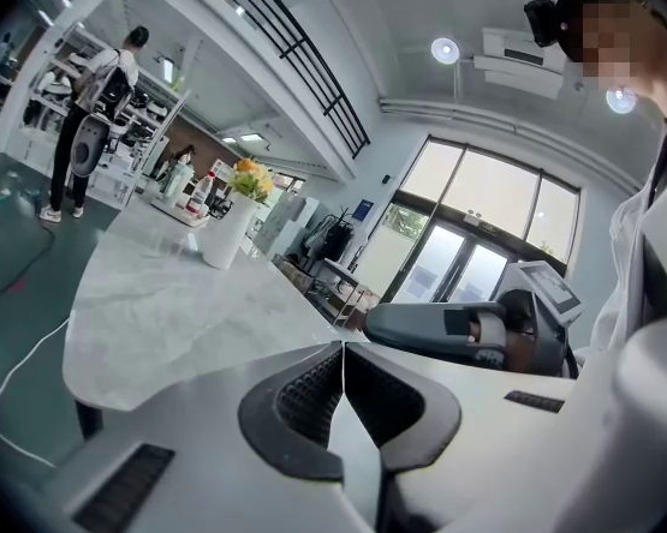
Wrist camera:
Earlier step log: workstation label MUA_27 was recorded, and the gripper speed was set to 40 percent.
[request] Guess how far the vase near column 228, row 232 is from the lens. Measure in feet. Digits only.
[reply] 1.7
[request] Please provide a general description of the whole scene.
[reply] The photo shows a bright indoor space with a high ceiling, large windows and glass doors. A pale table with a marbled surface holds several items, and dark gripper jaws are visible in the foreground. One person stands near shelves on the left, and another is partly visible at the right edge with a blurred face.
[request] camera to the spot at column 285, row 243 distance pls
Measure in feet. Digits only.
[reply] 13.1
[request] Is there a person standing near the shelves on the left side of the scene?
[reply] Yes, a person is standing near the shelves on the left.
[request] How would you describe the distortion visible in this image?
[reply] The image shows strong wide-angle distortion, with the room appearing tilted and curved.
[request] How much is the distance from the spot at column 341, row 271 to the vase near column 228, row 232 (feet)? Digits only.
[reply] 7.7
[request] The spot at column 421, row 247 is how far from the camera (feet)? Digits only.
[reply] 10.9
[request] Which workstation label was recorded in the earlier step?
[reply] MUA_27
